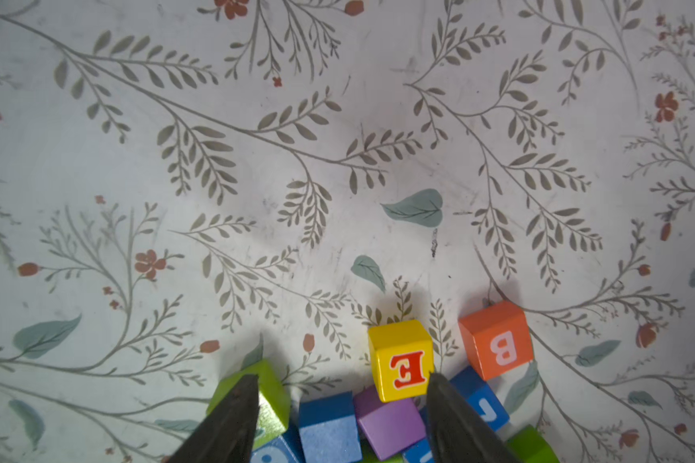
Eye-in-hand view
The pink block located at [392, 426], relative to the gripper: left side or right side?
right
How far must the jaws travel forward to reach the level of the pink block located at [392, 426]? Answer in mm.
around 22 millimeters
In the image seen by the wrist camera, must the arm shift upward or downward to aim at the pink block located at [392, 426]?
down
